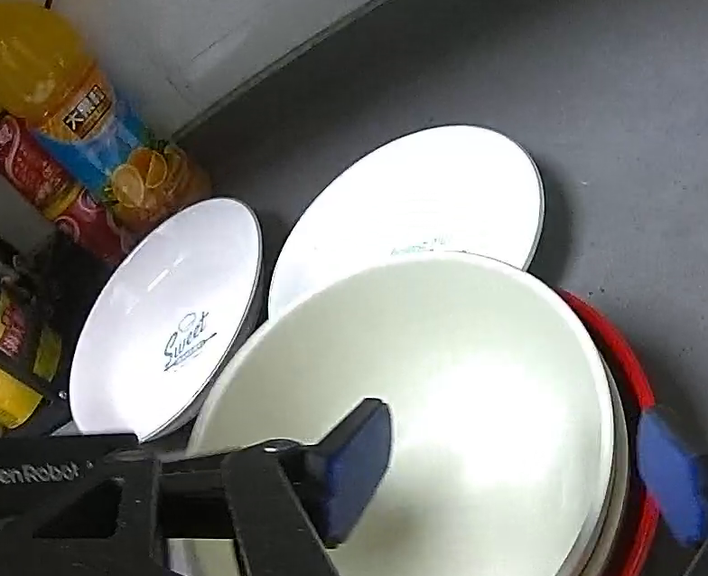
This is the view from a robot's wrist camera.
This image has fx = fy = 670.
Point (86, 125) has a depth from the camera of 48.9 cm.
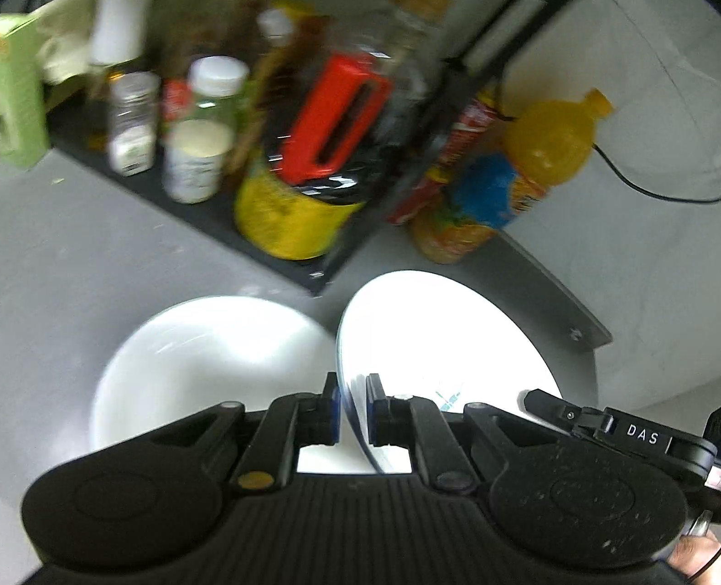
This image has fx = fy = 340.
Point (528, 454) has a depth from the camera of 6.3 cm.
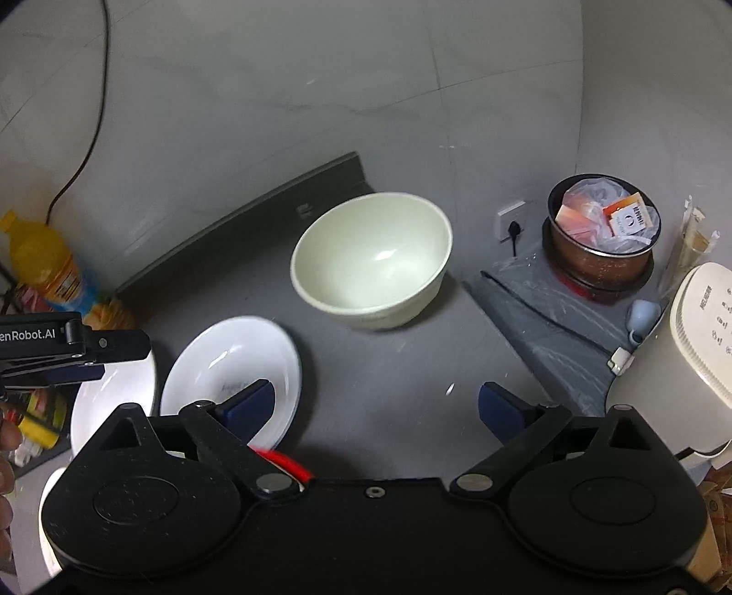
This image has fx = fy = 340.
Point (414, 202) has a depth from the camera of 32.6 cm.
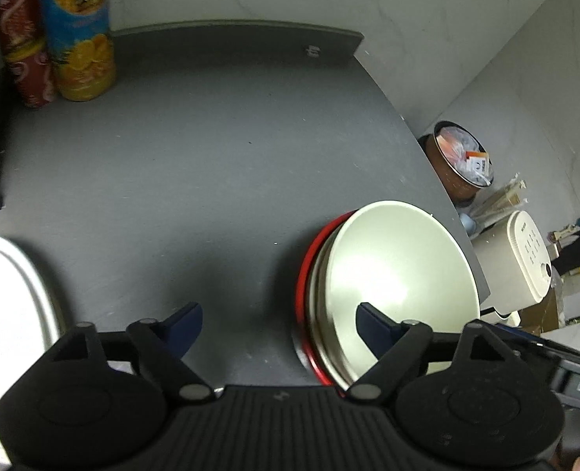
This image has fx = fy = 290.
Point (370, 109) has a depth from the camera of 42.2 cm.
